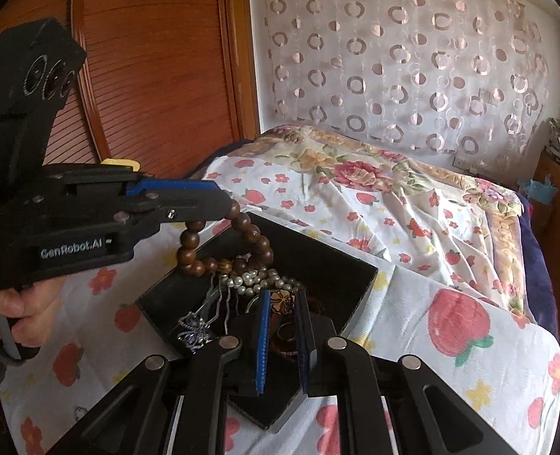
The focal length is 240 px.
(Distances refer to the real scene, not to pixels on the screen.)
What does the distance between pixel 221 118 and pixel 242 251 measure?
1063mm

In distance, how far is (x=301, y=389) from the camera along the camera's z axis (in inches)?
3.99

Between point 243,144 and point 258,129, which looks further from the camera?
point 258,129

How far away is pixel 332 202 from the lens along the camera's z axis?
2.498ft

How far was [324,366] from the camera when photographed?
0.066m

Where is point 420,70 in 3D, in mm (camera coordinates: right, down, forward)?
(972, -1114, 1199)

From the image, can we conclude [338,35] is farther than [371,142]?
No

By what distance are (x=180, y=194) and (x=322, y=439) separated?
0.180 meters

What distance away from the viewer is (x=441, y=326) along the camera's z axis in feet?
0.550

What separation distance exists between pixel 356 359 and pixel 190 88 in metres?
1.088

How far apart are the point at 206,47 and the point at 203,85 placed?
0.187m

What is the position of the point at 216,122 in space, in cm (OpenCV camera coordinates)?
(-30.8, -51.0, 106.1)

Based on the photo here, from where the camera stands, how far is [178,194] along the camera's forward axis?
4.59 inches

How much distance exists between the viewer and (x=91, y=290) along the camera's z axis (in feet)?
0.719

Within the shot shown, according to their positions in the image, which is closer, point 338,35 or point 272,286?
point 272,286

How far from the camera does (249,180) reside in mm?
848

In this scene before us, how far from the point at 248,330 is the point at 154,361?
37mm

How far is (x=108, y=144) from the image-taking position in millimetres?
630

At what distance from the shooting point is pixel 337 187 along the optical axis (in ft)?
2.695

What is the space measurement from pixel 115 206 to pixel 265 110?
2.254 metres

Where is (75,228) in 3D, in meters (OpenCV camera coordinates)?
(-0.072, 0.000, 0.062)

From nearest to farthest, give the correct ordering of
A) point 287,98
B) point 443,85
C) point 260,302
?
point 260,302, point 443,85, point 287,98

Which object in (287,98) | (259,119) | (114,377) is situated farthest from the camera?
(259,119)
